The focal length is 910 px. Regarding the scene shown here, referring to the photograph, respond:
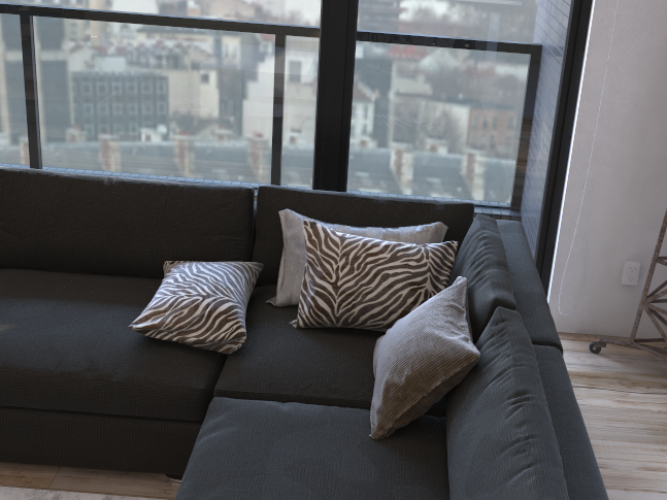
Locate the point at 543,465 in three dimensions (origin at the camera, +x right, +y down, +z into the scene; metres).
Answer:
(0.42, 0.43, 1.84)

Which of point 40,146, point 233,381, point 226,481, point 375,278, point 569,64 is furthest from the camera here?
point 40,146

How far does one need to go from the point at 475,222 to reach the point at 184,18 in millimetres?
1423

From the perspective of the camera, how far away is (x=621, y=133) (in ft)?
11.6

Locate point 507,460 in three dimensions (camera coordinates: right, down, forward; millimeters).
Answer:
(366, 441, 1915)

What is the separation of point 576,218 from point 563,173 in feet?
0.62

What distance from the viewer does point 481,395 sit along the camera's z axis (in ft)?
7.31

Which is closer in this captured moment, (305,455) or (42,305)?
(305,455)

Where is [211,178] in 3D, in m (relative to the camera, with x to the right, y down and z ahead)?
(-0.50, -0.30, 3.81)

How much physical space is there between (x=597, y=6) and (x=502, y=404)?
1873mm

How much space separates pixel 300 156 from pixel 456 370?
1.63m

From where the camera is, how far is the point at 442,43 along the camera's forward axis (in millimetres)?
3528

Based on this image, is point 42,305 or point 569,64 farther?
point 569,64

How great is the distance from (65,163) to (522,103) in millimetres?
1890

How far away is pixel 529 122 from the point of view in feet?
11.9

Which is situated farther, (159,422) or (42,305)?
(42,305)

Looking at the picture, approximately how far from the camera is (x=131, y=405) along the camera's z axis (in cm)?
270

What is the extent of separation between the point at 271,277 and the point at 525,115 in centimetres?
122

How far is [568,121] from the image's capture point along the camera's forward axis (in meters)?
3.57

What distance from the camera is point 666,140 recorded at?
11.5 ft

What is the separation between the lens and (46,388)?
107 inches

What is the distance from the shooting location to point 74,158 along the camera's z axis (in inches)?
151

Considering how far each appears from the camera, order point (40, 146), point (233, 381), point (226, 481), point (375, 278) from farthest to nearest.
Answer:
point (40, 146) → point (375, 278) → point (233, 381) → point (226, 481)
